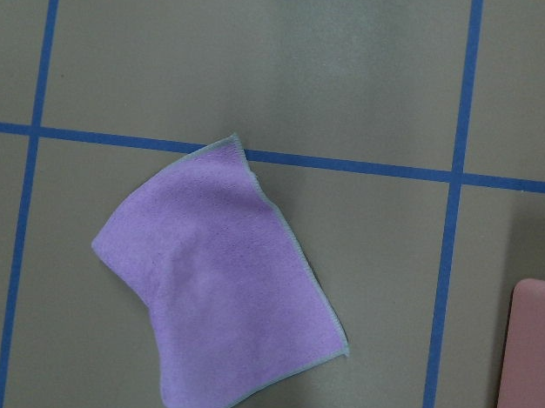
How far away from the viewer does the spot at pixel 200,379 sit? A rough figure will do. About 344 mm.
What's the distance to the spot at pixel 33,230 from the camera position? A rough figure will do. About 395 mm.
Please tell me the depth of the spot at pixel 69,351 as seen from the camera. A rough figure will do. About 389 mm.
Range to the spot at pixel 264,61? A rough figure will do. About 377 mm.
Please report the distance between the lens and the spot at pixel 56,103. A rough figure will do. About 396 mm.
